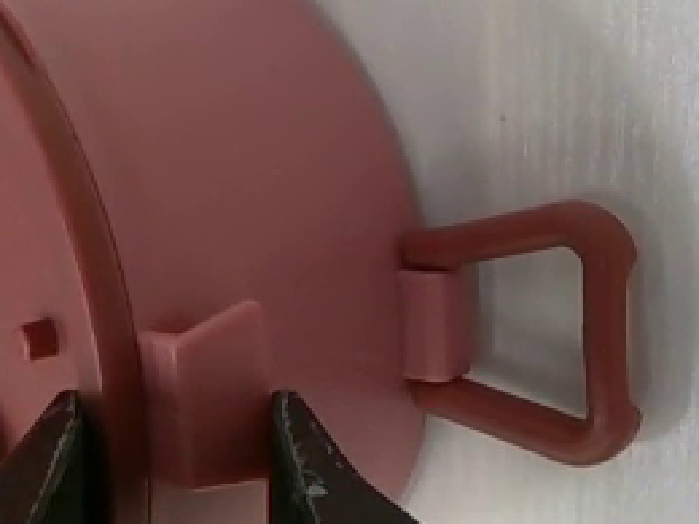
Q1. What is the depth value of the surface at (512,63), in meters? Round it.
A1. About 0.17 m from the camera.

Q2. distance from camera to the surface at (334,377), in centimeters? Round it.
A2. It's roughly 16 cm from the lens.

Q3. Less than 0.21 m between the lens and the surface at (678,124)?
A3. Yes

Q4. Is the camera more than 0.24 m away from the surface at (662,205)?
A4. No

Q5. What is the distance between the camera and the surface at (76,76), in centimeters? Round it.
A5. It's 14 cm away.

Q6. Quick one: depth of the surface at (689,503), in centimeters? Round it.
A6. Maybe 16 cm.

